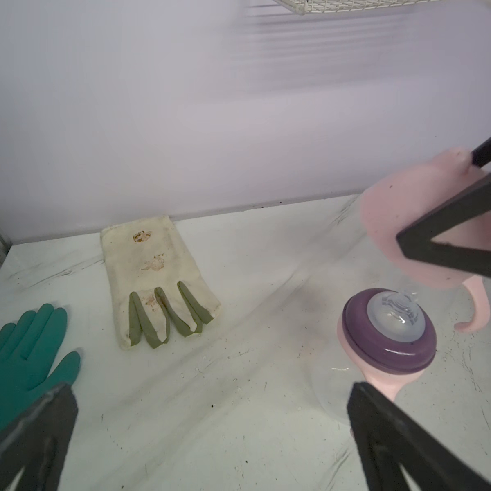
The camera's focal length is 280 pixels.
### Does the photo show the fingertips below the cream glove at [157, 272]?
Yes.

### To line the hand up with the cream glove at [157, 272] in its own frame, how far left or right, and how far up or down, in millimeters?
Go 94 mm left and 152 mm down.

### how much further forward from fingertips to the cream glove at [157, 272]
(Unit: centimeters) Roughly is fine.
Something like 31 cm.

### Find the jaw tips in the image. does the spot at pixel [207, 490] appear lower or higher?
The spot at pixel [207, 490] is lower in the image.

